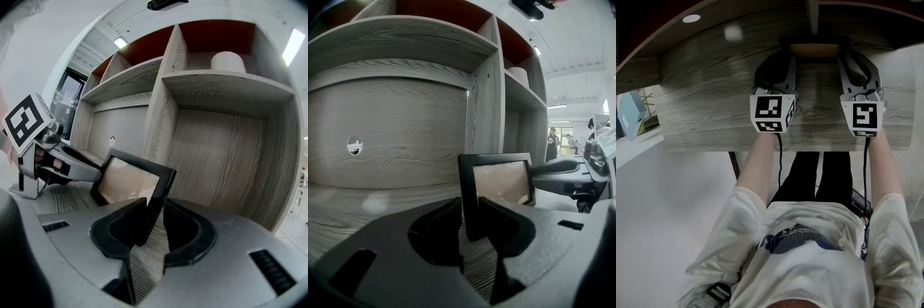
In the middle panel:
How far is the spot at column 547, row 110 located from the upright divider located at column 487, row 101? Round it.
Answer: 26 centimeters
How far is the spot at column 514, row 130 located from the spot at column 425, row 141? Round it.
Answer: 35 centimeters
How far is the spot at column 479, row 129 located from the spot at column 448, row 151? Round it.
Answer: 10 centimeters
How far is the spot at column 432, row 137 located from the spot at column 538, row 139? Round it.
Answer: 36 centimeters
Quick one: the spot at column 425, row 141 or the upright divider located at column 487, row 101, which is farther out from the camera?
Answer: the spot at column 425, row 141
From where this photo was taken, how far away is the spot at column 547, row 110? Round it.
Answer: 23 centimeters
